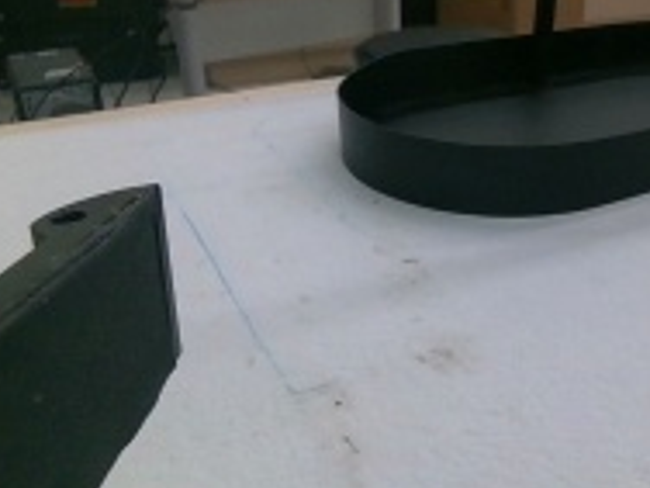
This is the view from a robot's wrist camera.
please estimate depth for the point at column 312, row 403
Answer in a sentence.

The distance from the camera to the point at column 312, row 403 is 8.1in.

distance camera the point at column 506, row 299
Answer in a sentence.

From the viewpoint of this photo, the point at column 506, row 299 is 9.5in away.

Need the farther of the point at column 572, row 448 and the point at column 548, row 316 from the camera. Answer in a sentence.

From the camera's viewpoint, the farther of the point at column 572, row 448 and the point at column 548, row 316 is the point at column 548, row 316.

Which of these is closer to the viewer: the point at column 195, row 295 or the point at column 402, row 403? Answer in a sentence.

In this photo, of the point at column 195, row 295 and the point at column 402, row 403, the one closer to the camera is the point at column 402, row 403.

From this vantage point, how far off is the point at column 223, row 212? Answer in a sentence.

The z-distance from the camera to the point at column 223, row 212 is 12.3in.

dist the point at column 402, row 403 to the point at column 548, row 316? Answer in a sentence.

Taking depth into account, the point at column 402, row 403 and the point at column 548, row 316 are 2.3in apart.

